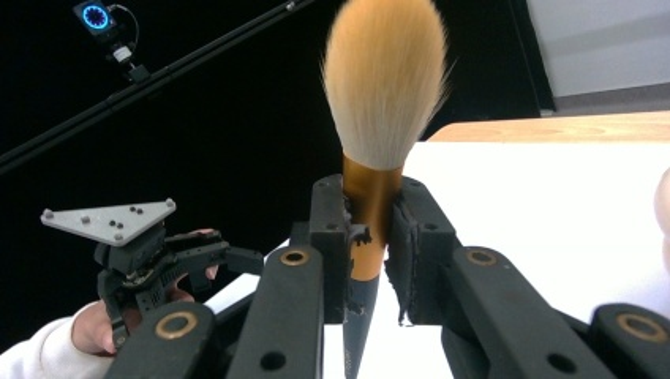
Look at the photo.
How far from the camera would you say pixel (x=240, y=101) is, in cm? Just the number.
113.2
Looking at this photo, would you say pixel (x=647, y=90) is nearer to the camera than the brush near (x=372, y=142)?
no
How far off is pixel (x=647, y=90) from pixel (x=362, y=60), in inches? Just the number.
72.6
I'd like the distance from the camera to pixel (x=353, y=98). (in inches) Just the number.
3.2
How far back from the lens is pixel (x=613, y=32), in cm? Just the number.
134.2
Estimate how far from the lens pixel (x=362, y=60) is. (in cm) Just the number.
7.5
